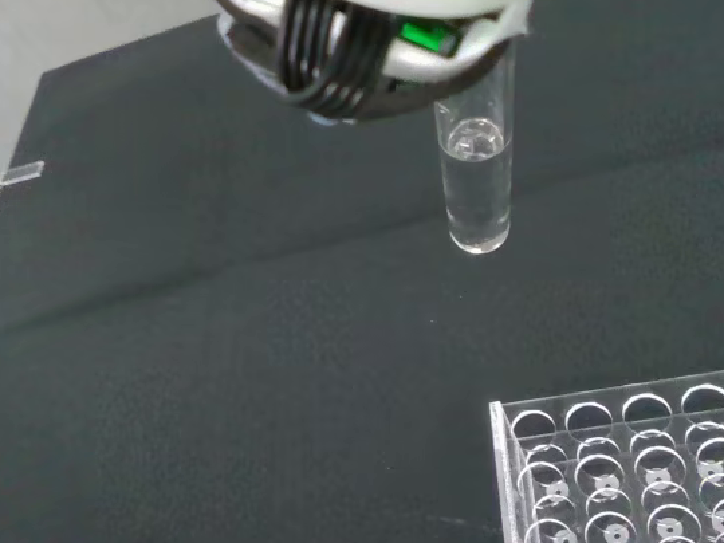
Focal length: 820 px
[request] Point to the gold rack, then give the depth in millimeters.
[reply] I can't see the gold rack here.
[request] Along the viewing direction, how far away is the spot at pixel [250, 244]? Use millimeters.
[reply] 595 mm
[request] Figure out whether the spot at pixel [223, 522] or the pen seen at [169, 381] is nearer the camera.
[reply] This image doesn't seem to have a pen in it.
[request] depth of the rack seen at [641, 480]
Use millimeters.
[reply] 401 mm
